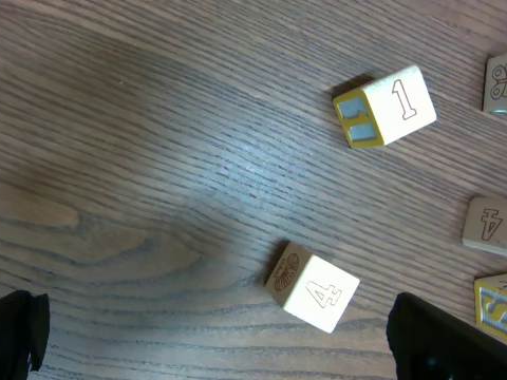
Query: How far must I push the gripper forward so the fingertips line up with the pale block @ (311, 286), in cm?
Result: 5.5 centimeters.
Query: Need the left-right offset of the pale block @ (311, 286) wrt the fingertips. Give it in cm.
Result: Right by 5.1 centimeters.
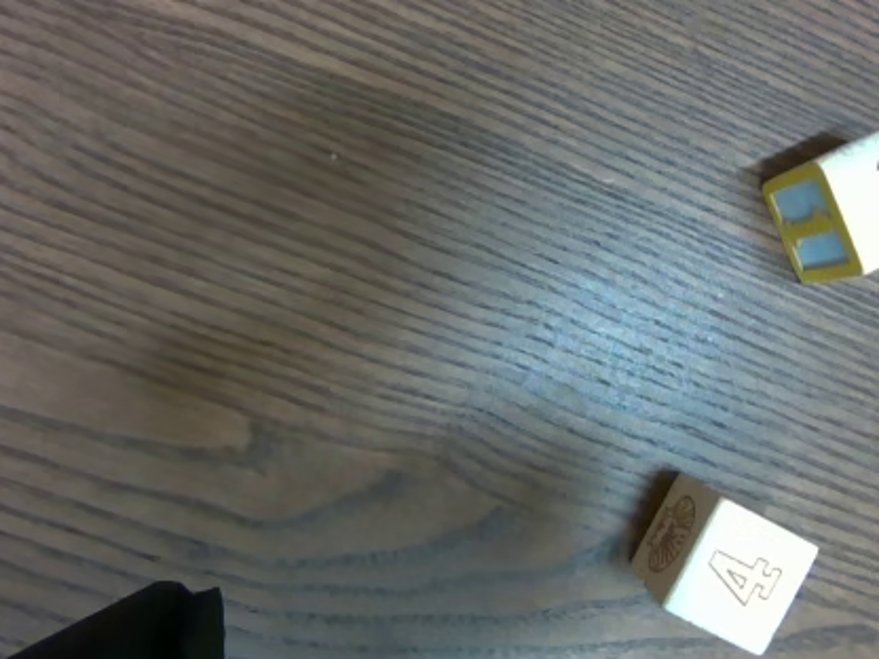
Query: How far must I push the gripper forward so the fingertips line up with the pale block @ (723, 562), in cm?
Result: 5.6 centimeters.
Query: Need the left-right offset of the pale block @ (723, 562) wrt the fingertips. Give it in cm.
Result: Right by 4.5 centimeters.
